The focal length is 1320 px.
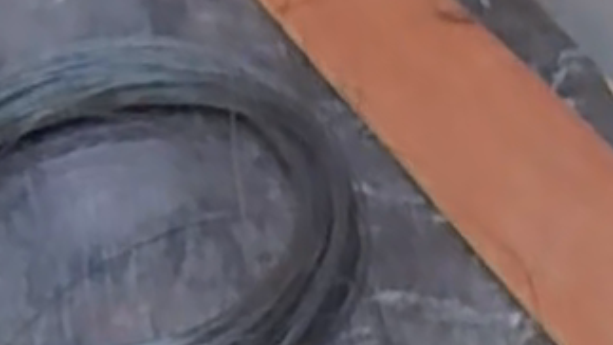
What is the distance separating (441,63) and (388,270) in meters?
0.175

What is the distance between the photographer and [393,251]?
84.2 centimetres

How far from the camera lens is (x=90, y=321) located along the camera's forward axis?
2.704ft

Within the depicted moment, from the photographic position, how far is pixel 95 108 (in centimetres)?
91.7

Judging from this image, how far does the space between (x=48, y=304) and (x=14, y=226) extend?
2.49 inches

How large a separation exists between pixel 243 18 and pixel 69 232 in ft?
0.777

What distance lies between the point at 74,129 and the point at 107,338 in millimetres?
174

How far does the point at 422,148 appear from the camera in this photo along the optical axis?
0.888 meters

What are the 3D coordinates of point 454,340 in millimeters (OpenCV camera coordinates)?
(89, 101, 795)

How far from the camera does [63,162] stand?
0.914 meters

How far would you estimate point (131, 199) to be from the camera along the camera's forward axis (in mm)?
877

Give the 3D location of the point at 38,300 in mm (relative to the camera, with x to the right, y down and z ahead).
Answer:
(-167, 80, 836)

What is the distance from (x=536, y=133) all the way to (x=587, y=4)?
0.921 ft

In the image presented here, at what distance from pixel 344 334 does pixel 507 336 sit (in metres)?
0.098

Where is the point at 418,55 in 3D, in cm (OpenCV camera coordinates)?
(8.0, -8.3, 93.4)

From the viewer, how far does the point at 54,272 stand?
2.780ft

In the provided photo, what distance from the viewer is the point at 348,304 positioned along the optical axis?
0.803 metres

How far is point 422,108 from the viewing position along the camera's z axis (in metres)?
0.910
